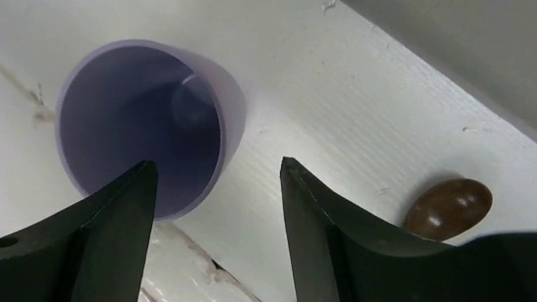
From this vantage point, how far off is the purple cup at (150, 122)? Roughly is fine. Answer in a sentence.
Along the camera's viewing axis, the purple cup at (150, 122) is 9 inches out.
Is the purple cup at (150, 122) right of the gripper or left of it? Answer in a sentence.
Aligning the TCP with the purple cup at (150, 122) requires a shift to the left.
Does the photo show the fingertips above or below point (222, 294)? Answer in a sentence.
In the photo, the fingertips are above point (222, 294).
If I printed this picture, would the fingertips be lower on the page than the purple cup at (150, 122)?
Yes.
